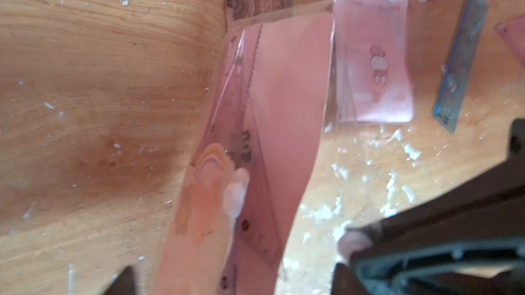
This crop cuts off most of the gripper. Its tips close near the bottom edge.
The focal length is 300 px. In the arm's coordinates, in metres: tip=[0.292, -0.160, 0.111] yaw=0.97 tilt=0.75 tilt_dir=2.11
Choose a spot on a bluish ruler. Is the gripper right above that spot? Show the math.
Bluish ruler: at (473, 17)
Where the gripper would land: (172, 228)
Offset right in the image ≈ 0.319 m
Offset up in the image ≈ 0.187 m
Image right, in the arm's axes = (cos(yaw), sin(yaw)) = (cos(0.97), sin(0.97)) = (0.565, 0.825)
Image up, in the arm's axes = (-sin(yaw), cos(yaw)) = (-0.825, 0.565)
Move = offset right * image right + offset up * image up = 0.319 * (0.565, 0.825) + 0.187 * (-0.825, 0.565) = (0.026, 0.369) m
Goal = tip + move = (0.292, -0.160) + (0.026, 0.369) = (0.318, 0.209) m
Distance to move = sqrt(0.026^2 + 0.369^2) = 0.370 m
Lined up (within 0.02 m)? 0.370 >= 0.02, so no
